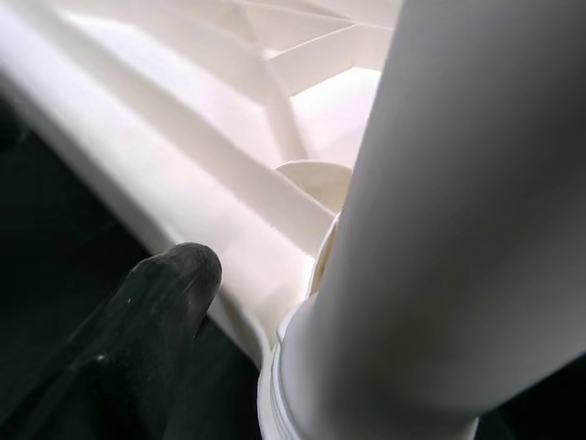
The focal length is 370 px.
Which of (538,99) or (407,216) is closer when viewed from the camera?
(538,99)

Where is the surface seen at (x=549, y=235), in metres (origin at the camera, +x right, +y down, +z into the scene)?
(0.049, 0.004, 0.070)

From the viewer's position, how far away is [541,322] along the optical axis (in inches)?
3.23

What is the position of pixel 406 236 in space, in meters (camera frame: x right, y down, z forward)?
(0.025, 0.005, 0.082)

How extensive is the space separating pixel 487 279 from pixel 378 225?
25 mm

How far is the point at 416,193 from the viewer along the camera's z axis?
7.6 cm

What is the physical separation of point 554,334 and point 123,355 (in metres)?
0.090

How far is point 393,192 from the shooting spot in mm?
80

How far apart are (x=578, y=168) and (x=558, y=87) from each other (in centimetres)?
1.7

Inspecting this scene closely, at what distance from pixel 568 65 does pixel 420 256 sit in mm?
45

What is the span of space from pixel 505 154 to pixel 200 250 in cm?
7.4

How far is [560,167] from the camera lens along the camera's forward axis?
6.1 cm

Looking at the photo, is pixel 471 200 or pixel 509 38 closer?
pixel 509 38

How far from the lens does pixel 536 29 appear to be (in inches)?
1.68

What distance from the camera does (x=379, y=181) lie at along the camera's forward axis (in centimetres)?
8.3

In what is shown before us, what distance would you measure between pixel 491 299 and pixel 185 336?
0.065 metres

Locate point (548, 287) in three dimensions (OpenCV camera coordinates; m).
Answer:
(0.053, 0.015, 0.076)

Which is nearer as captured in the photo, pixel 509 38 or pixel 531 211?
pixel 509 38

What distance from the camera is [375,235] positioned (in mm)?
88

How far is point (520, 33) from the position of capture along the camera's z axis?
0.143 feet

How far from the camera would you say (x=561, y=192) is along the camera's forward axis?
0.211 feet
